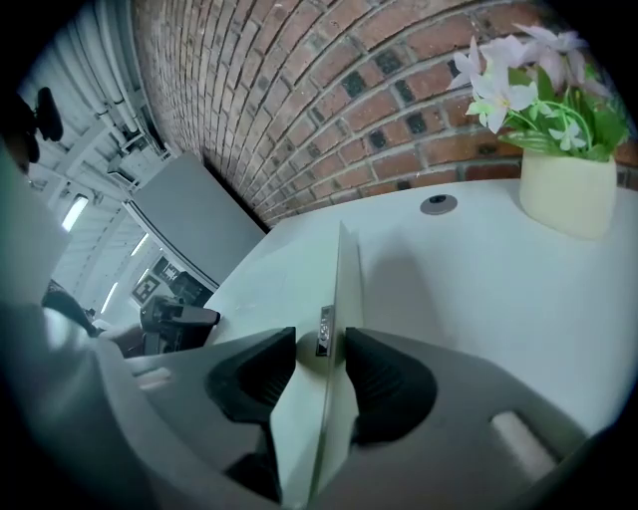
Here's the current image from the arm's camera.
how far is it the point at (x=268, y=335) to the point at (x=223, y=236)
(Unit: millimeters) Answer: 1016
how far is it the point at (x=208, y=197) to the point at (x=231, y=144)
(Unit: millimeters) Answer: 440
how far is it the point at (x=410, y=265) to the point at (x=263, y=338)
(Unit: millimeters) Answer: 172
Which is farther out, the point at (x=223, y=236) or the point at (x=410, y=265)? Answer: point at (x=223, y=236)
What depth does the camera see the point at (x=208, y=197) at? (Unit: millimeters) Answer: 826
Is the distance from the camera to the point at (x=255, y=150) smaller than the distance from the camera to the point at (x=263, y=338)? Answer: no
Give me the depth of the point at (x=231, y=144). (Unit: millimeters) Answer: 549
